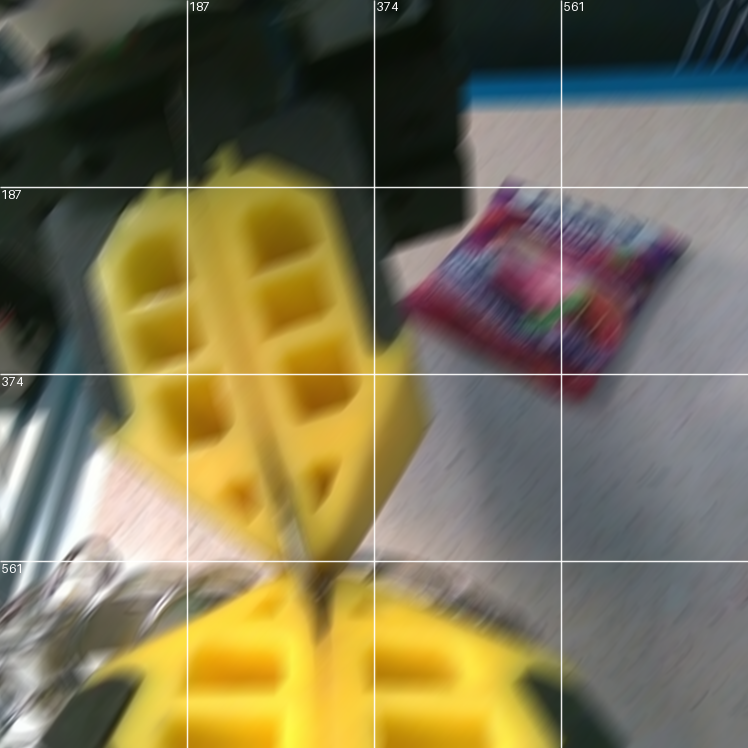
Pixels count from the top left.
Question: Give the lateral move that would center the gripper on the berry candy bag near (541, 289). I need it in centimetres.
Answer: 13 centimeters right.

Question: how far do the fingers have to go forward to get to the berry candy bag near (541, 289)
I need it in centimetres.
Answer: 29 centimeters.

